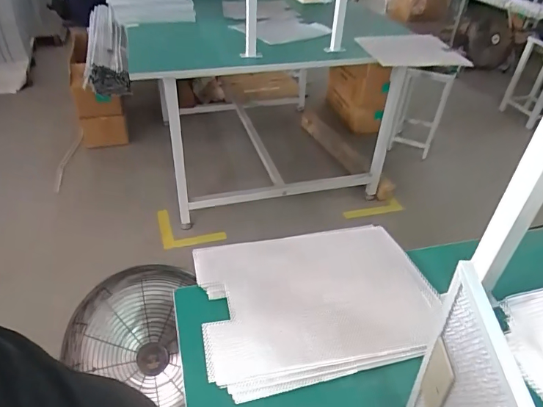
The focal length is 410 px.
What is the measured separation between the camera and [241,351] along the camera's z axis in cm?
52.9

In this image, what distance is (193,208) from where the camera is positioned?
1768 millimetres

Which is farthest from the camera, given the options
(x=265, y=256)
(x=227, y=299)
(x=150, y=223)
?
(x=150, y=223)

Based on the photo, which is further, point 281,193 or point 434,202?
point 434,202

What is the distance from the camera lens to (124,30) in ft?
5.320

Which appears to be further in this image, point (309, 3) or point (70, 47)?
point (70, 47)

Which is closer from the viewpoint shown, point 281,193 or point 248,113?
point 281,193

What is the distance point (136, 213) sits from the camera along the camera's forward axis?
2.011 meters

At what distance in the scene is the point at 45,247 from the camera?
1.990 m

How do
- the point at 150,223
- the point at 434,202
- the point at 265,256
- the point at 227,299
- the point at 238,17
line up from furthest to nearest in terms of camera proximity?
the point at 434,202
the point at 150,223
the point at 238,17
the point at 265,256
the point at 227,299

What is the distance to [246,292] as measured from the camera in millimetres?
606

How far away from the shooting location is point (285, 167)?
190.8cm

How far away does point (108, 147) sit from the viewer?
214.8cm

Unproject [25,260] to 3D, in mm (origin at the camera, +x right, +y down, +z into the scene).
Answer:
(-1191, 275, 1926)

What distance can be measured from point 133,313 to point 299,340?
2.055ft

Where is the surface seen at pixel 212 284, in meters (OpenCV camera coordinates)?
(-0.090, 0.123, 0.617)

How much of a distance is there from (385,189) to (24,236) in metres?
1.774

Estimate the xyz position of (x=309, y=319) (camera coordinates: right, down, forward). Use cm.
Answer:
(5.3, 16.4, 57.8)

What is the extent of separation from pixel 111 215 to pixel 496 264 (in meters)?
1.859

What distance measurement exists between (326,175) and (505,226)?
1.369 m

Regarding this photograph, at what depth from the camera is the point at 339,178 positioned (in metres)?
1.897

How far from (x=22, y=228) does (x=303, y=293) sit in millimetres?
1905

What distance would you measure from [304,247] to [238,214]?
115.4 cm
